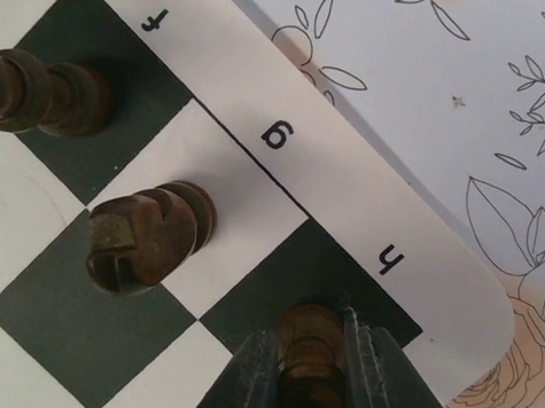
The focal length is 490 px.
What depth would a depth sensor at the camera report for the dark knight near [148, 237]? No need to be exact. Write numbers in words.

Eight centimetres.

Determine the distance from the dark bishop near [5, 88] to the dark knight near [148, 237]. No need to be exact. Write numbers in words.

Three centimetres.

Point [277, 268]: less than 6 centimetres from camera?

No.

Compute the depth of point [9, 227] in camera coordinates. No need to be exact. Write numbers in words.

Twelve centimetres.

